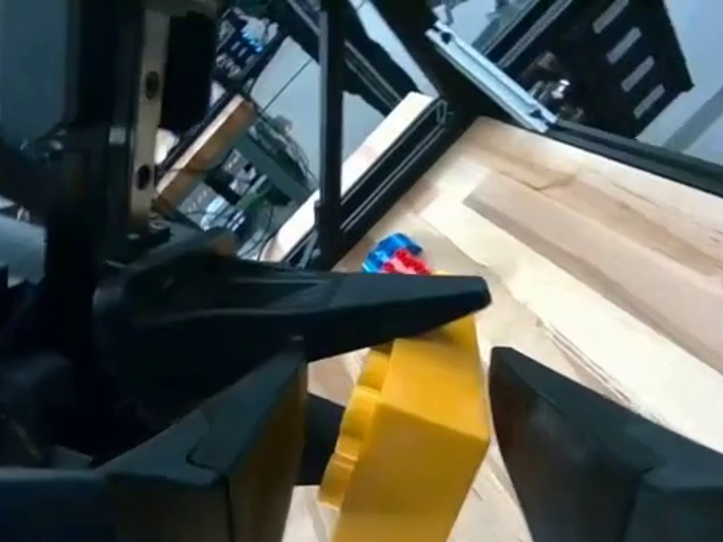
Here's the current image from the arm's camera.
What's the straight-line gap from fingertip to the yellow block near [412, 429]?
1.1 inches
